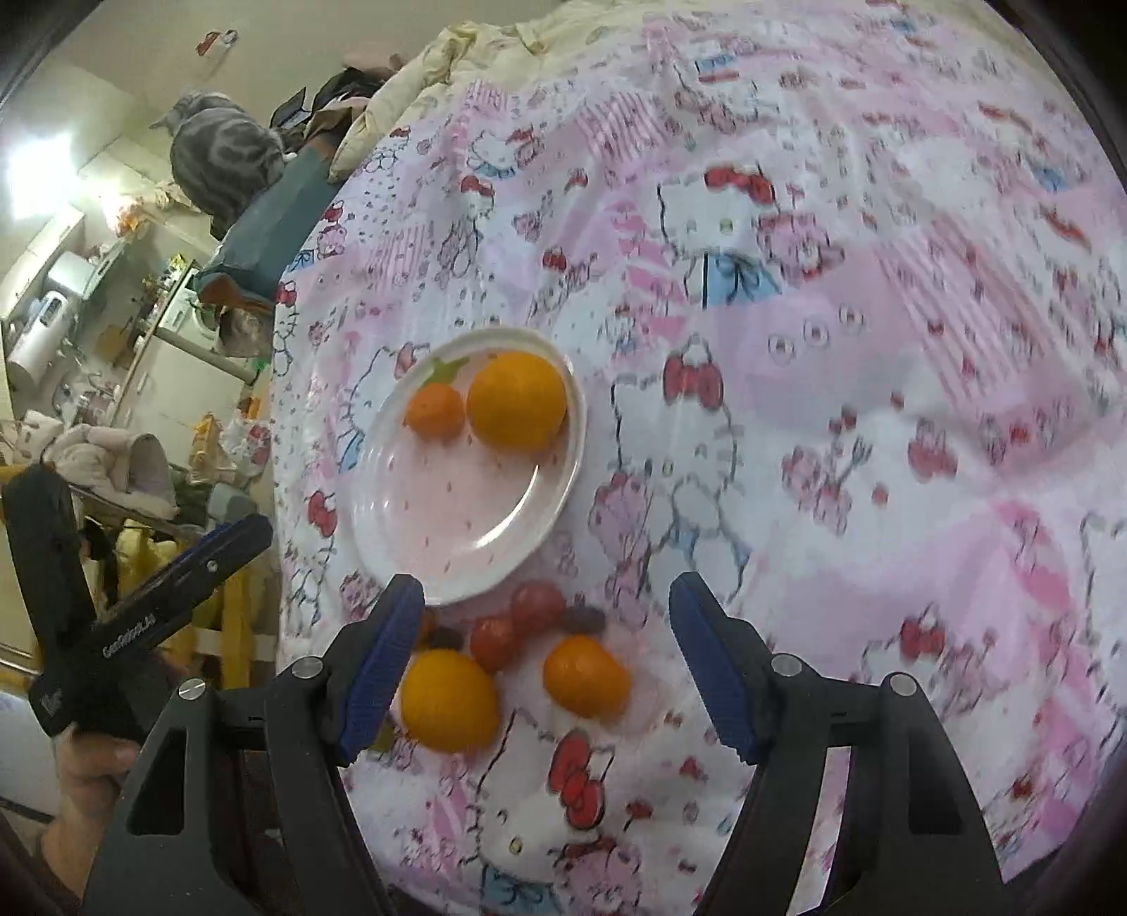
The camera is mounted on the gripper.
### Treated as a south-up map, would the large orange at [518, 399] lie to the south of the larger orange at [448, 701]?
Yes.

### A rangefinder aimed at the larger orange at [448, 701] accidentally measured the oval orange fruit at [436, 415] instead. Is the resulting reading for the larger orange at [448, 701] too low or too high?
Too high.

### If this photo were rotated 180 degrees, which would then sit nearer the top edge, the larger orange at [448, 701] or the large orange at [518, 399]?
The larger orange.

